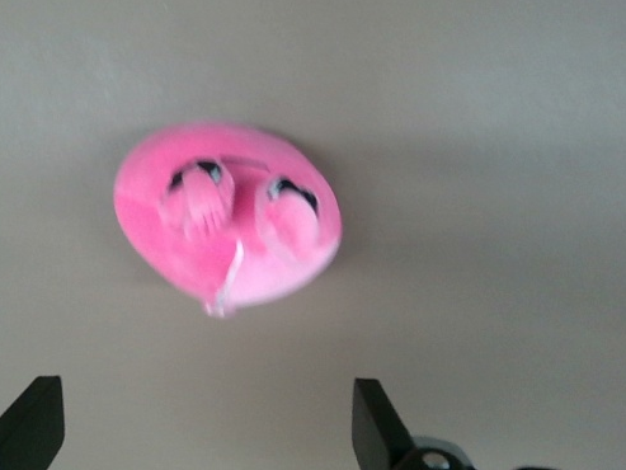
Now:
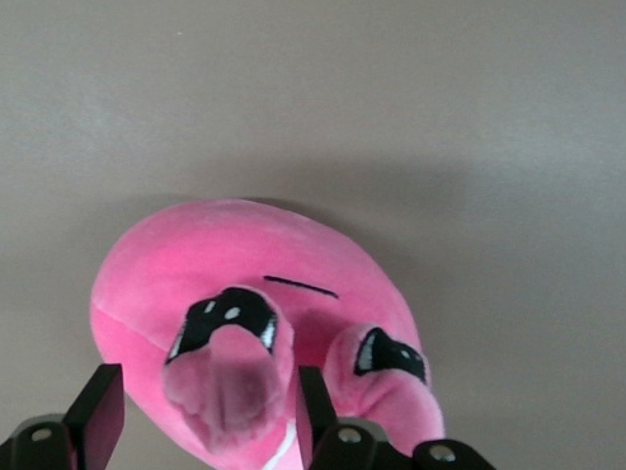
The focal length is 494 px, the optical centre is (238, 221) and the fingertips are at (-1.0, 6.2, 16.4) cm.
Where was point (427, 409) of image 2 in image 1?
[307, 215]
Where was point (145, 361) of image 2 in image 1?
[149, 214]
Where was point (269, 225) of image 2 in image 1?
[228, 130]
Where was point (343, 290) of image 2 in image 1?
[273, 165]
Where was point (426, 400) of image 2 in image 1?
[307, 211]
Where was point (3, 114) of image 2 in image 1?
[42, 74]
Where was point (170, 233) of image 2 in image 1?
[161, 136]
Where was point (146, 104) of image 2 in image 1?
[144, 60]
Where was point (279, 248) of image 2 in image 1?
[228, 139]
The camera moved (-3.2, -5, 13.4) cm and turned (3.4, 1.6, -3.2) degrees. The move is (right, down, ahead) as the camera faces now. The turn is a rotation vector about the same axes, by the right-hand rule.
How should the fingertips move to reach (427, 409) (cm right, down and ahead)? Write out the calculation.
In image 1: (307, 215)
Lens distortion: small
Without the rotation = (307, 215) rotated by (-3.4, -1.6, 3.2) degrees = (292, 248)
Parallax in y = 248 − 409 = -161 px
Pixels from centre = 248 − 221 = 27 px
Depth = (focal length × move down − pixels from centre × move ahead) / parallax = (494 × (-5) − 27 × 13.4) / (-161) = (-2470 − 361.8) / (-161) = -2831.8 / (-161) = 17.6 cm
Right of the camera = (x − centre x) × depth / focal length = (427 − 238) × 17.6 / 494 = 6.7 cm
Down from the camera = (y − centre y) × depth / focal length = (409 − 221) × 17.6 / 494 = 6.7 cm
From the fingertips = (right, down, depth) − fingertips = (6.7, 6.7, 17.6) − (-1.0, 6.2, 16.4) = (7.7, 0.5, 1.2) cm
Between the fingers? no
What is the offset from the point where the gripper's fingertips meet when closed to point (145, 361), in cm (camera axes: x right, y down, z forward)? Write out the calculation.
In image 1: (149, 214)
Lens distortion: small
Without the rotation = (149, 214) rotated by (-3.4, -1.6, 3.2) degrees = (134, 238)
Parallax in y = 238 − 361 = -123 px
Pixels from centre = 238 − 221 = 17 px
Depth = (focal length × move down − pixels from centre × move ahead) / parallax = (494 × (-5) − 17 × 13.4) / (-123) = (-2470 − 227.8) / (-123) = -2697.8 / (-123) = 21.9 cm
Right of the camera = (x − centre x) × depth / focal length = (145 − 238) × 21.9 / 494 = -4.1 cm
Down from the camera = (y − centre y) × depth / focal length = (361 − 221) × 21.9 / 494 = 6.2 cm
From the fingertips = (right, down, depth) − fingertips = (-4.1, 6.2, 21.9) − (-1.0, 6.2, 16.4) = (-3.1, 0.0, 5.5) cm
Between the fingers? no
